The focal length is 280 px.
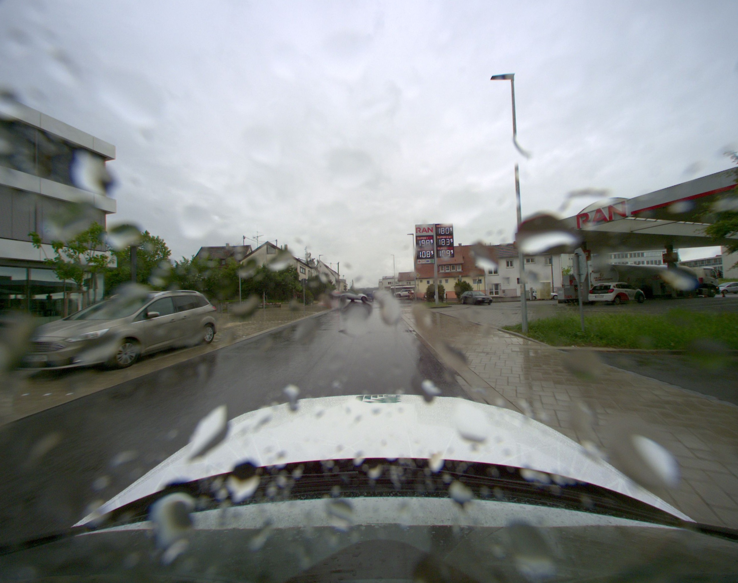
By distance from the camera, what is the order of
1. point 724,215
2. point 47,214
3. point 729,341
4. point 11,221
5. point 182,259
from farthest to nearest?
point 182,259 → point 47,214 → point 11,221 → point 724,215 → point 729,341

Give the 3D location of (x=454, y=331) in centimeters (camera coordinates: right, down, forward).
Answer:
(287, 148, 989)

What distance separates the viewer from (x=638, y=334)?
21.7 feet

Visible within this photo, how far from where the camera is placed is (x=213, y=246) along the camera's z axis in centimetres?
5412

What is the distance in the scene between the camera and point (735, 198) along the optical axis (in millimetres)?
8253

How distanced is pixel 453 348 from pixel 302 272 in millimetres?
42984

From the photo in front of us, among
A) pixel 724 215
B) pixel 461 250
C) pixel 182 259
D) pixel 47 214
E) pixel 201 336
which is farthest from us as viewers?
pixel 461 250

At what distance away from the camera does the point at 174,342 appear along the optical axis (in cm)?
728

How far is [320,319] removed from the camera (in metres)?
44.7

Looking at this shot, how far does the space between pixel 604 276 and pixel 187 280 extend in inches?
1880

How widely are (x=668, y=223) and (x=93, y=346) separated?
84.5 ft

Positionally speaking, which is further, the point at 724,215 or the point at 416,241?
the point at 416,241

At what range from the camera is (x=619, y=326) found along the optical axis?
7.05 m

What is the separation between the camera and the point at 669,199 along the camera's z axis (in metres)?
12.6

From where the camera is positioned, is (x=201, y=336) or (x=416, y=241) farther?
(x=416, y=241)

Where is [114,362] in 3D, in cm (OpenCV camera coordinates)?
(-535, 147, 569)

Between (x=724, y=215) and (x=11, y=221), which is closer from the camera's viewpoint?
(x=724, y=215)

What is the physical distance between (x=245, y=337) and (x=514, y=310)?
1534cm

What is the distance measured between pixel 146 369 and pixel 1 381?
6.99 ft

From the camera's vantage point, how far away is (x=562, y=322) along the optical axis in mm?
7907

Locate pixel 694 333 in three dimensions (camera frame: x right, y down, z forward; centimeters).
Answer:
(748, 100, 645)

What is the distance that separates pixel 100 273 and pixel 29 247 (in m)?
8.13

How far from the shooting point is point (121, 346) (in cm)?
576
